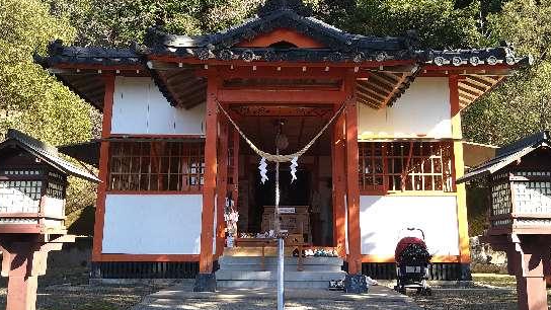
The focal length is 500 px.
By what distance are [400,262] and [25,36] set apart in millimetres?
14060

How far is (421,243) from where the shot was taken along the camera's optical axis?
31.8 ft

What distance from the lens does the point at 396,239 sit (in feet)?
37.7

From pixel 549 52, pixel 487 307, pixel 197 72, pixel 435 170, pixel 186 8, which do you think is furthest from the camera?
pixel 186 8

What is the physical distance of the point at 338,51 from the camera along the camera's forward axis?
9202 millimetres

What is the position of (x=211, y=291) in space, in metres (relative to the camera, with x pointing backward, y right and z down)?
(-8.98, -1.14, 2.41)

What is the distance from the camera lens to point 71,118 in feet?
54.1

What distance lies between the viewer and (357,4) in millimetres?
25993

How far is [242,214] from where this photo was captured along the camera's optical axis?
668 inches

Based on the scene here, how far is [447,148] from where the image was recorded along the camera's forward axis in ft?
39.0

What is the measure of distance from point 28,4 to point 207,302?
13.9m

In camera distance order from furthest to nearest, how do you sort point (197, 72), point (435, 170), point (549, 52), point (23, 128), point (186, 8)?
point (186, 8) > point (549, 52) > point (23, 128) > point (435, 170) > point (197, 72)

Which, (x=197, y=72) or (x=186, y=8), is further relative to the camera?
(x=186, y=8)

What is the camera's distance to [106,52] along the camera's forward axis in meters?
11.4

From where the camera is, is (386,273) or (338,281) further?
(386,273)

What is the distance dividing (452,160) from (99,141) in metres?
8.30

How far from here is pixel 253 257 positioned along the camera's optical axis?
1019 cm

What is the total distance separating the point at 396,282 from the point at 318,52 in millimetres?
5305

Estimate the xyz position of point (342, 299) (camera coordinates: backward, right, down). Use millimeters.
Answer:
(-8171, 1088, 2328)

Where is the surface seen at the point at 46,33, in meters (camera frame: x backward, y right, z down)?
(-17.25, -7.85, -4.15)

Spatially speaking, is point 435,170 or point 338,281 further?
point 435,170

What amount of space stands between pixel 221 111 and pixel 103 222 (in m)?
4.10

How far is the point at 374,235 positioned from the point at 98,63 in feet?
24.2
